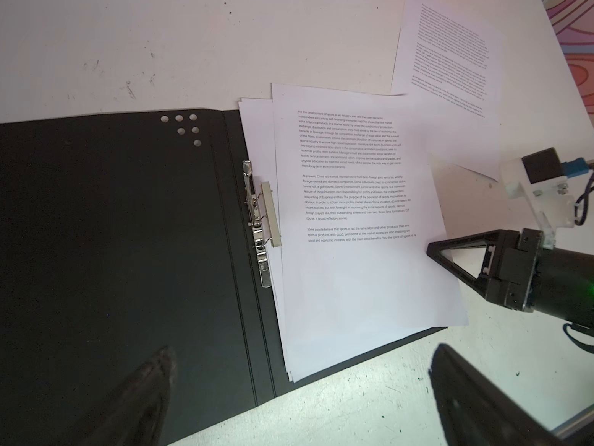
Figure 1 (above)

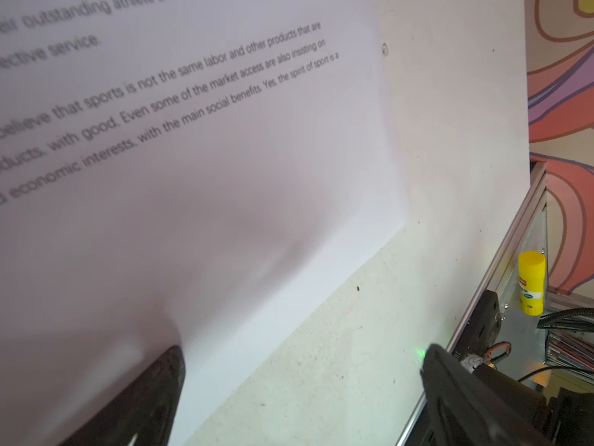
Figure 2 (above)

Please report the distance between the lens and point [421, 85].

The depth of point [421, 85] is 15.9cm.

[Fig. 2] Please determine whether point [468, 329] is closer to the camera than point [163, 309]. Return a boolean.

False

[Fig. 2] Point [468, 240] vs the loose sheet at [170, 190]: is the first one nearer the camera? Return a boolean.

False

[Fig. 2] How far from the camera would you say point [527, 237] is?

From the lens, point [527, 237] is about 35.2cm away.

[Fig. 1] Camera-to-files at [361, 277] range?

By my estimate, the files at [361, 277] are 31.7cm from the camera.

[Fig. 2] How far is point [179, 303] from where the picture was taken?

The image puts point [179, 303] at a depth of 9.7cm.

